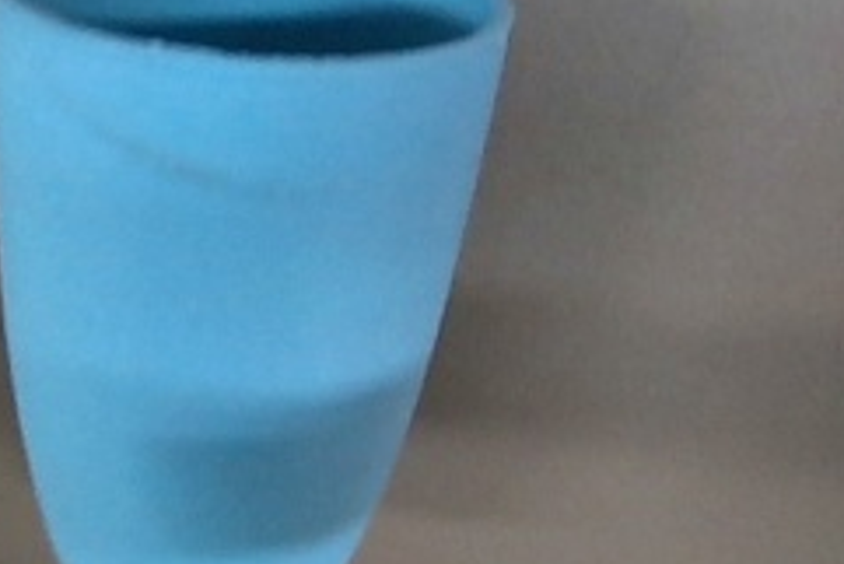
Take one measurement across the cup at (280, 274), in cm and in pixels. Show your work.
Actual size ~ 6.9 cm
Opposite edges: (1, 274), (453, 274)
Size in the image = 453 - 1 = 452 px
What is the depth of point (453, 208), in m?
0.205
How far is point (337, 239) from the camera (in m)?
0.189
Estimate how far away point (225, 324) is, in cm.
19.1
